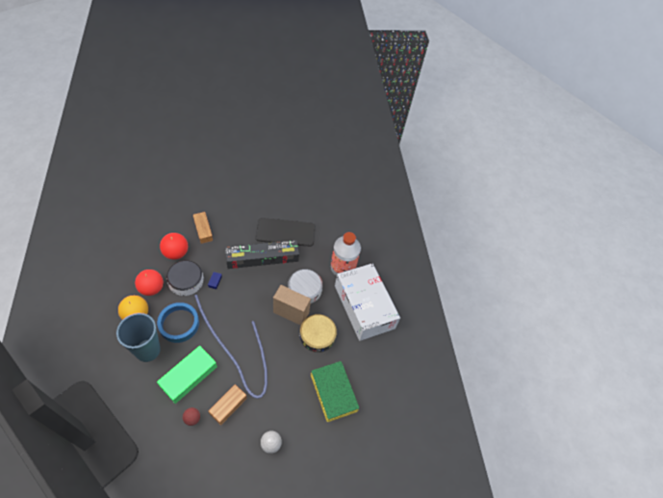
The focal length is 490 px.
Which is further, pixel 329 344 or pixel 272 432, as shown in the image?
pixel 329 344

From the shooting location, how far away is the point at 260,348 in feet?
3.767

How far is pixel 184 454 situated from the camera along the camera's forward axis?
101.3cm

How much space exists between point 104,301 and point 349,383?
61.6cm

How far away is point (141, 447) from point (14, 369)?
0.951ft

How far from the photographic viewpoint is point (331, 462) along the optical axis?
1.031 meters

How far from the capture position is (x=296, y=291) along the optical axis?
3.950 feet

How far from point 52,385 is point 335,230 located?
764mm

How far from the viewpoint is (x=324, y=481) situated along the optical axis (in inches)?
39.81

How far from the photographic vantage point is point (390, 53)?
224.6cm

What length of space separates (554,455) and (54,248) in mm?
1885

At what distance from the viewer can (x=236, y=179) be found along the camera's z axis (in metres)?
1.424

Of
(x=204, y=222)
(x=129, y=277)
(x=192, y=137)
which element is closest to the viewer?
(x=129, y=277)

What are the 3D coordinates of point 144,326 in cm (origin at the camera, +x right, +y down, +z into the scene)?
(-41.3, 17.0, 108.6)

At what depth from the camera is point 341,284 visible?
1.205 meters

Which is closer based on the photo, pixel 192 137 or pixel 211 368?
pixel 211 368

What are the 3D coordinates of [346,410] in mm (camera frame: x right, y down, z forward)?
(33, 348, 1066)

